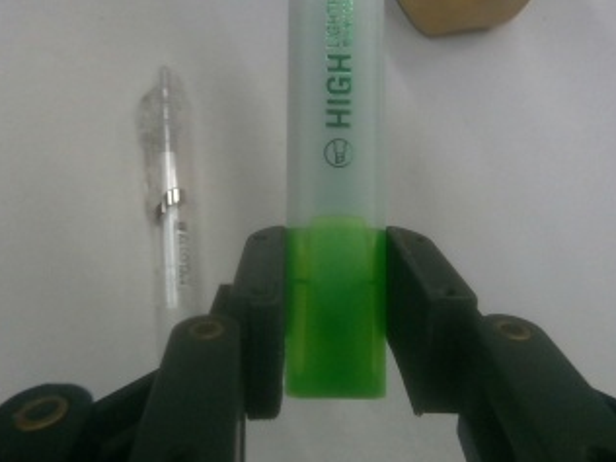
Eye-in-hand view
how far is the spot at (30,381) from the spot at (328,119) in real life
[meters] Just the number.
0.129
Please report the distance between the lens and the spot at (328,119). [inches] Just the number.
3.3
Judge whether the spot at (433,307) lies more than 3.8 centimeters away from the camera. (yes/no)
Yes.
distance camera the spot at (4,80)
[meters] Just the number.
0.159
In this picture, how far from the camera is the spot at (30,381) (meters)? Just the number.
0.135
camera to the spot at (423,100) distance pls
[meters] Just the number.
0.198
